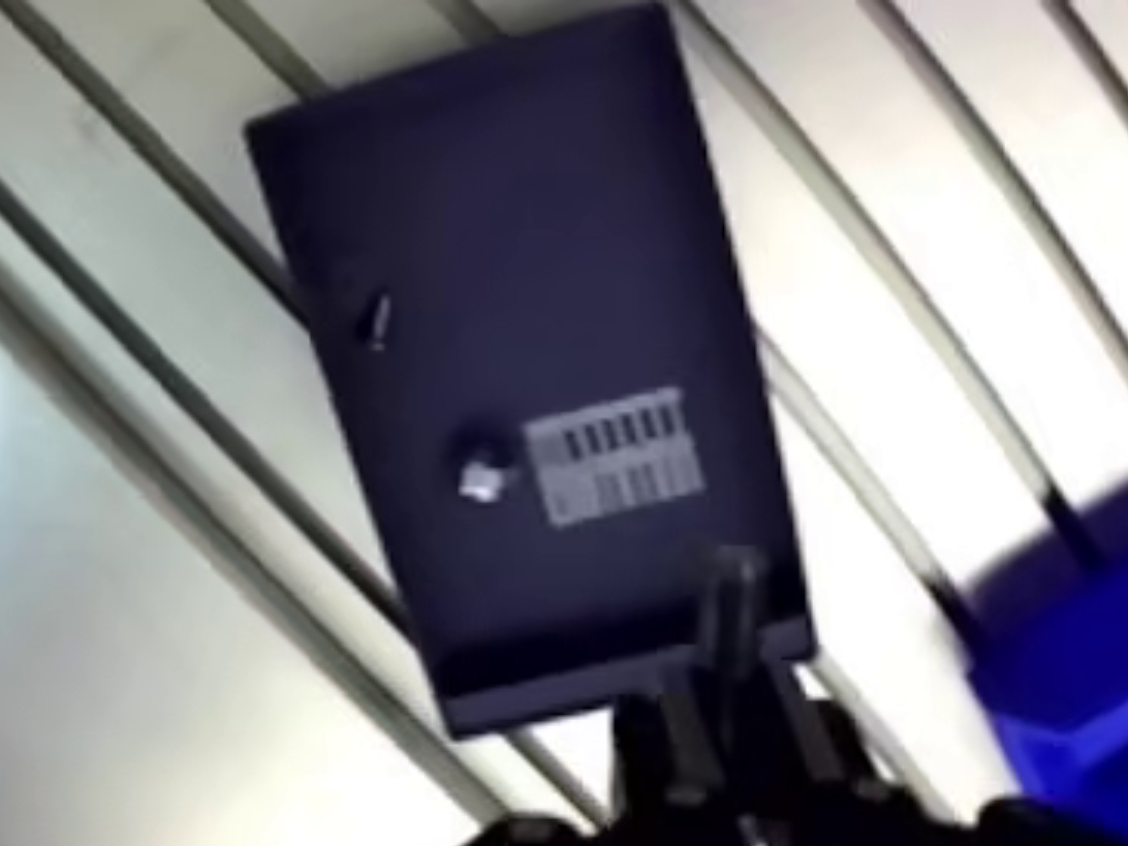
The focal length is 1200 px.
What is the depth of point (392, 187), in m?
0.344
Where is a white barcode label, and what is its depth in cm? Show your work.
Location: (612, 450)
Edge pixels: (536, 476), (693, 438)
Apparent span = √((693 - 536)² + (476 - 438)²) = 162 px
True span ≈ 5.1 cm
Depth = focal length · true span / apparent span = 1200 · 5.1 / 162 = 37.8 cm
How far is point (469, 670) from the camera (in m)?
0.397
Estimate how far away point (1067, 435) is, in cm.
36.9
